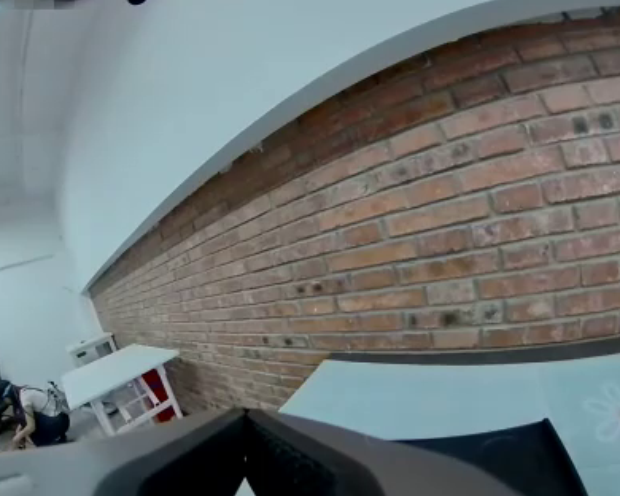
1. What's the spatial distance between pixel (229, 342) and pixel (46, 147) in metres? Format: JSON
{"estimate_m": 3.136}
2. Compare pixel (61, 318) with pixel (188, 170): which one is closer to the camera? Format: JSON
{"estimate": "pixel (188, 170)"}
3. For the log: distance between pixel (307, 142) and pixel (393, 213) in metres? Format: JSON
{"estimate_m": 0.290}
